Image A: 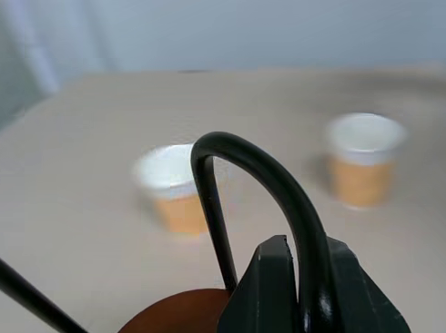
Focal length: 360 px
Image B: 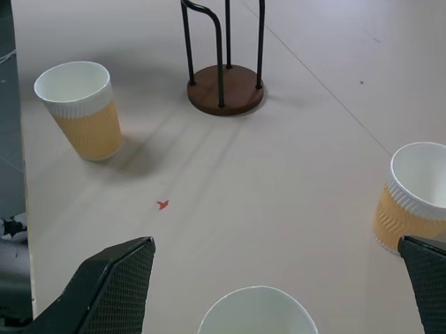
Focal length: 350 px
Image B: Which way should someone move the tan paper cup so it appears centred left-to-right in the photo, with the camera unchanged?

Right

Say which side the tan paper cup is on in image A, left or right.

Right

